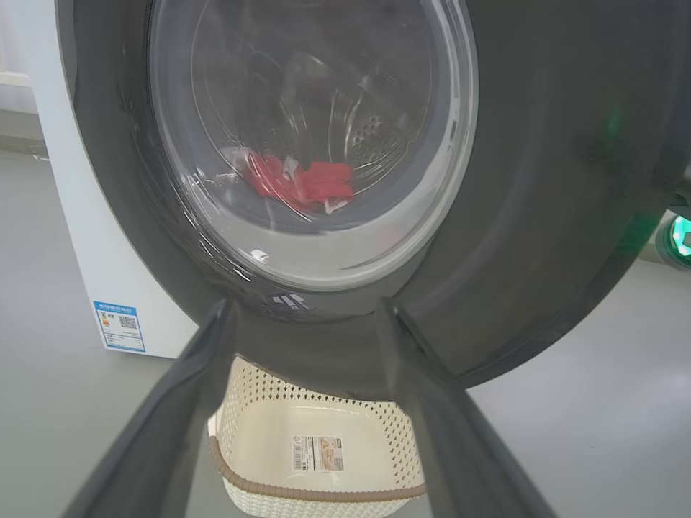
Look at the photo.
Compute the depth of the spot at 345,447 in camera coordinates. about 55.5 cm
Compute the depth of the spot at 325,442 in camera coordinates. about 55.3 cm
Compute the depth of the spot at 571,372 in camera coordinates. about 82.4 cm
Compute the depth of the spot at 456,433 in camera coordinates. about 6.4 cm
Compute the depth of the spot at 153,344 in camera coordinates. about 56.8 cm
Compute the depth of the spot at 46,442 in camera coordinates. about 45.3 cm
